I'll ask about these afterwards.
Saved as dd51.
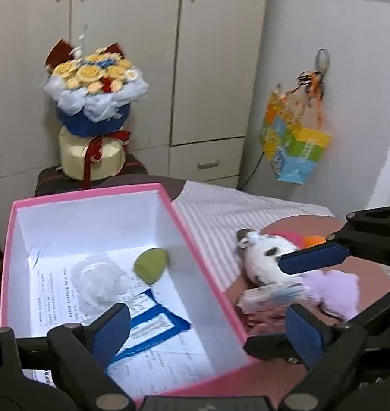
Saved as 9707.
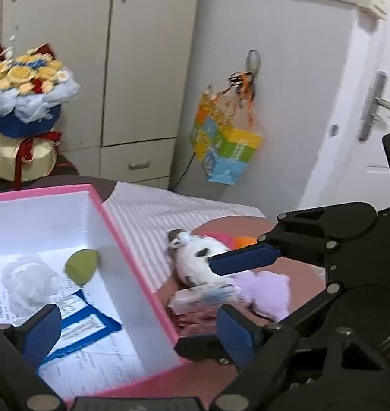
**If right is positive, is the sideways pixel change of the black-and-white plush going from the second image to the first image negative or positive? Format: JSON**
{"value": "positive"}

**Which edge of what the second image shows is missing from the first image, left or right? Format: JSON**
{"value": "right"}

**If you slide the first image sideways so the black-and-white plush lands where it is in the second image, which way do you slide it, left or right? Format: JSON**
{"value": "left"}

